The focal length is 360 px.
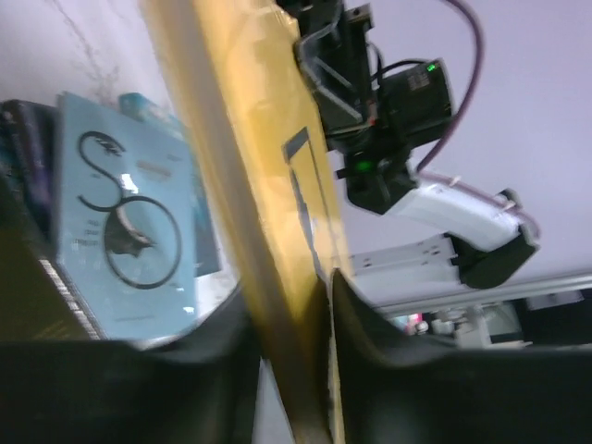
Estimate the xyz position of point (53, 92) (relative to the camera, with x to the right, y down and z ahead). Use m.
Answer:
(-0.251, -0.133, 0.362)

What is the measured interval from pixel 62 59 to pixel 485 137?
2.487 feet

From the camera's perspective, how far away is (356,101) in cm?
24.5

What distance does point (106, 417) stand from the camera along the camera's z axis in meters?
0.030

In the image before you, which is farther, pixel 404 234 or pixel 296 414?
pixel 404 234

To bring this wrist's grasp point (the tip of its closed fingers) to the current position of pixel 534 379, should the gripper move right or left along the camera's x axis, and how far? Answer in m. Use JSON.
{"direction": "right", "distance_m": 0.022}

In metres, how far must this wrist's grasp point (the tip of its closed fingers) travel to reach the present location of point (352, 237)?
0.759

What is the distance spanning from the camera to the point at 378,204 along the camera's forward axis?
0.397 metres

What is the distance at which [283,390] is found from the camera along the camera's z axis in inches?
3.69

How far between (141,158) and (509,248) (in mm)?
457

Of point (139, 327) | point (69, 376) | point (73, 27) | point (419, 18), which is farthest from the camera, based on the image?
point (419, 18)

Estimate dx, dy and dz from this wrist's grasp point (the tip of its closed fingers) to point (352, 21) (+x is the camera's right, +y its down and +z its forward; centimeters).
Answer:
(4.0, -16.9, 11.8)

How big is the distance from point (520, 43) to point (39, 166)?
2.688 ft

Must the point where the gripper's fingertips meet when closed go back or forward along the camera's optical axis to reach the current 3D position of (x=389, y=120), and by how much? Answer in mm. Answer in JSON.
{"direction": "forward", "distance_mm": 177}

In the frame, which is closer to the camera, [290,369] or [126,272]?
[290,369]

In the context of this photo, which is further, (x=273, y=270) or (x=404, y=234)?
(x=404, y=234)

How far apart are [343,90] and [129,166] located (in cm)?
22.5

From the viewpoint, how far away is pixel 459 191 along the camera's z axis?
0.439 m

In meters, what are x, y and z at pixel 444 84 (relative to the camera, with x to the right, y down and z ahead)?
(0.120, -0.117, 0.302)

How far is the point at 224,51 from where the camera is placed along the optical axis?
83mm

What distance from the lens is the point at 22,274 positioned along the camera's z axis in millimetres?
240

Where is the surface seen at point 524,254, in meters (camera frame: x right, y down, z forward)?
(0.293, 0.041, 0.471)

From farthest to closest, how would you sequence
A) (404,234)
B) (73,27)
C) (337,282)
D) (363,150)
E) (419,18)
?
(404,234)
(419,18)
(73,27)
(363,150)
(337,282)

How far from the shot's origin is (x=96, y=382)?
1.25 inches

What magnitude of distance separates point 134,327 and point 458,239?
422 millimetres

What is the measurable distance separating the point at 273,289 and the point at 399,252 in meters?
0.504

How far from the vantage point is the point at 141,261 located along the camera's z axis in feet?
1.123
